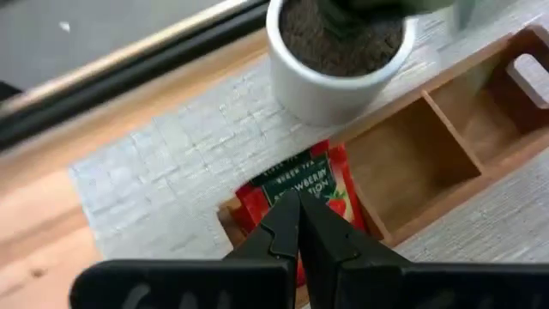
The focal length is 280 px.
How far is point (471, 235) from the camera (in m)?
0.214
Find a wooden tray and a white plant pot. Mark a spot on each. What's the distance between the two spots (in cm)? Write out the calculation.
Wooden tray: pixel (456, 134), depth: about 18.3 cm
White plant pot: pixel (327, 99), depth: about 18.5 cm
Gap across the image: about 8.9 cm
Depth gap = 18.5 - 18.3 = 0.2 cm
Total distance = sqrt(gap across the image^2 + depth gap^2) = sqrt(8.9^2 + 0.2^2) = 8.9 cm
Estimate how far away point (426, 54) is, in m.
0.249
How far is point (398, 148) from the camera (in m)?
0.223
